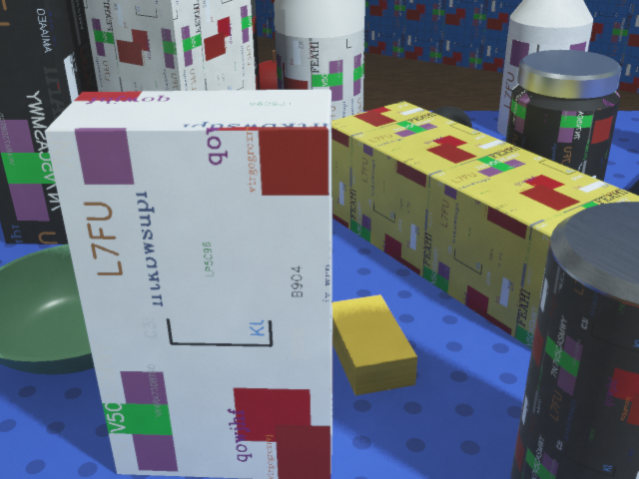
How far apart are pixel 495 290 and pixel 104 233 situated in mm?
224

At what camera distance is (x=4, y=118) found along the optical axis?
444mm

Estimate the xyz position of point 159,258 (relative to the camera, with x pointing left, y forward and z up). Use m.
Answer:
(0.057, 0.259, -0.007)

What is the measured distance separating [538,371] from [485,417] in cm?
8.9

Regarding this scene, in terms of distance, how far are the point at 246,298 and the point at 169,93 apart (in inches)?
3.14

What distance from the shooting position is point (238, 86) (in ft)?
1.51

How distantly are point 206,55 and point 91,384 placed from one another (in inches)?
7.77

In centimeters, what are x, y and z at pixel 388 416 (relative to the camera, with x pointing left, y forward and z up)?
(-3.2, 34.7, -8.3)

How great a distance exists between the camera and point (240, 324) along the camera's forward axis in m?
0.27

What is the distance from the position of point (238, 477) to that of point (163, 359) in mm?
68

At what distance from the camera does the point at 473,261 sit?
0.41 m

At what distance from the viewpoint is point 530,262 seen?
37.0cm

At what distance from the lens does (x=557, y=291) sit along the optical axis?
244mm

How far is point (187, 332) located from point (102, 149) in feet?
0.25

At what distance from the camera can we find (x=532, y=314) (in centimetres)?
38.0

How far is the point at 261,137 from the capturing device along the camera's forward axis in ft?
0.77

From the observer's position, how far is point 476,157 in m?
0.43

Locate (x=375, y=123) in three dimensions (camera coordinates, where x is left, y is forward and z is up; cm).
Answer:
(-3.7, 48.4, 7.6)
